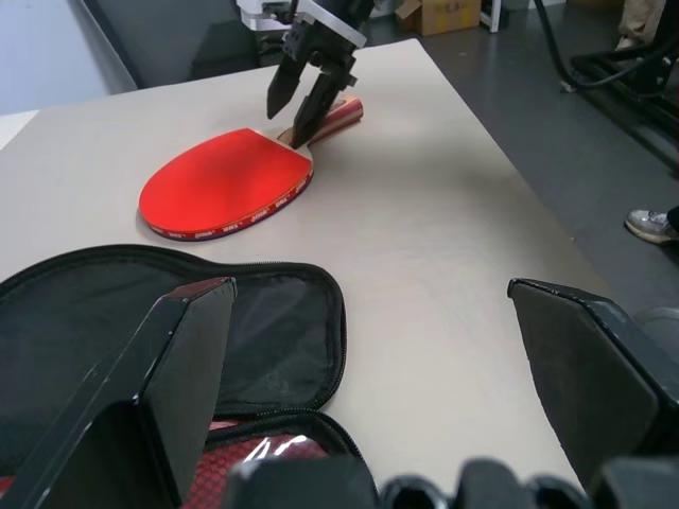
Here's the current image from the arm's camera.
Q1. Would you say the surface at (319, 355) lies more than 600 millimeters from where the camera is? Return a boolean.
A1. false

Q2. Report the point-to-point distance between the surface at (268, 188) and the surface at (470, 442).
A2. Approximately 267 millimeters.

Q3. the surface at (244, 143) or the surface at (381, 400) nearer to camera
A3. The nearer one is the surface at (381, 400).

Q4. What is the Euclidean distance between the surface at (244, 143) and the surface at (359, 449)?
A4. ~340 millimeters

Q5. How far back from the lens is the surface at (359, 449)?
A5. The surface at (359, 449) sits about 215 millimeters away.

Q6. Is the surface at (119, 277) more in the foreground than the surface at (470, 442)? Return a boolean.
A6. false

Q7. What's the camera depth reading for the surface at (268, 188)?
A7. Depth: 383 millimeters.

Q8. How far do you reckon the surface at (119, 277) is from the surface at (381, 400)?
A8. Looks like 230 millimeters.

